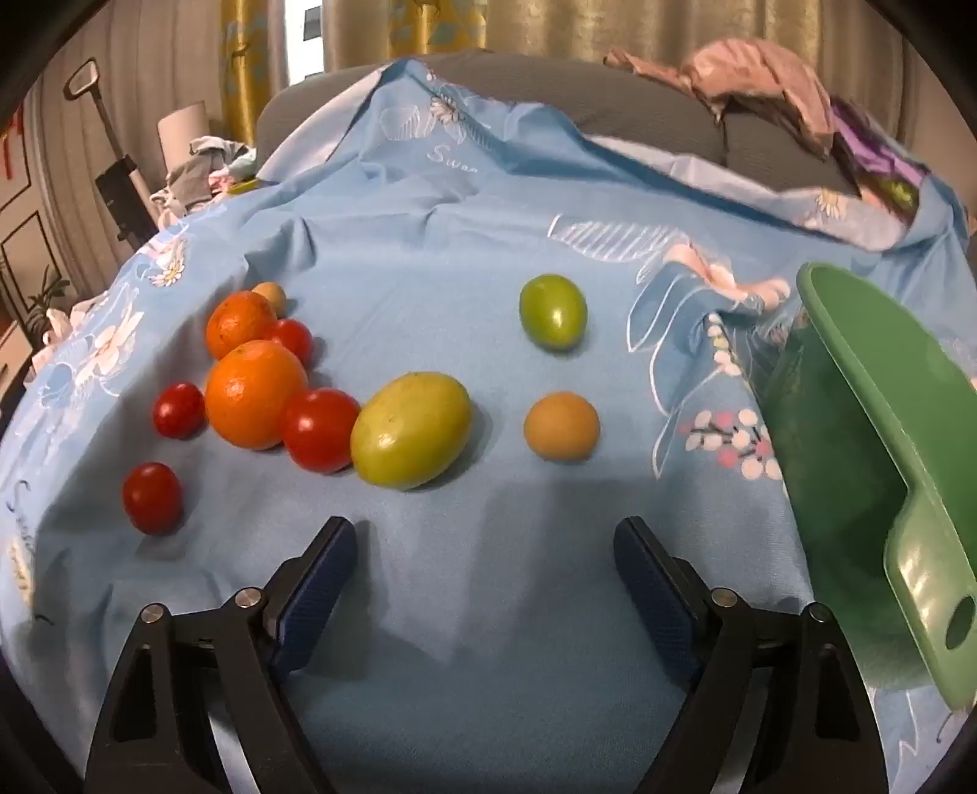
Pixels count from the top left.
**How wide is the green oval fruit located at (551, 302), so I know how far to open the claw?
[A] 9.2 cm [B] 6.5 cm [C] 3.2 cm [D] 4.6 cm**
C

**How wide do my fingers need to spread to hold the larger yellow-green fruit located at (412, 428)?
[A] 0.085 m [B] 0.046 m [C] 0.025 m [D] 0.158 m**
B

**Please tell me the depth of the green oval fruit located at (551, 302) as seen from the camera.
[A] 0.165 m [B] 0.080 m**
A

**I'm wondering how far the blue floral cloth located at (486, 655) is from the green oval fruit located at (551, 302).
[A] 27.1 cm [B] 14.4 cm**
B

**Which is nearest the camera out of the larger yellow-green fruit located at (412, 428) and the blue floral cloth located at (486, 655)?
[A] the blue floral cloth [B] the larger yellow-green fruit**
A

